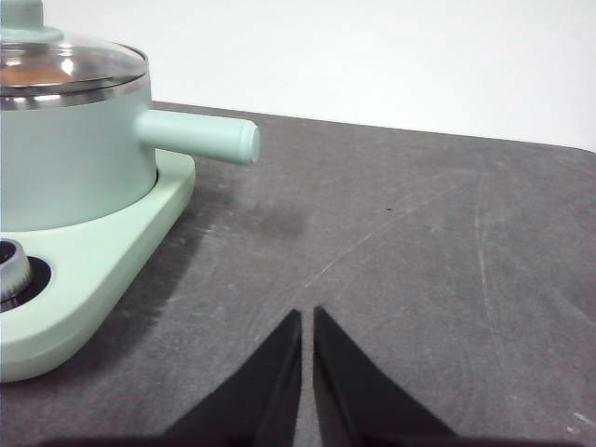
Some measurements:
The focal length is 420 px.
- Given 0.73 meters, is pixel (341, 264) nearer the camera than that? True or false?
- true
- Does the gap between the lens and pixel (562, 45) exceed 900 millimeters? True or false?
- false
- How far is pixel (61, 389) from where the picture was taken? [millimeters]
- 240 millimeters
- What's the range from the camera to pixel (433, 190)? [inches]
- 20.3 inches
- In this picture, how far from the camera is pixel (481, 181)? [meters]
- 0.551 meters
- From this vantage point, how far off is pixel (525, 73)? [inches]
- 25.6 inches
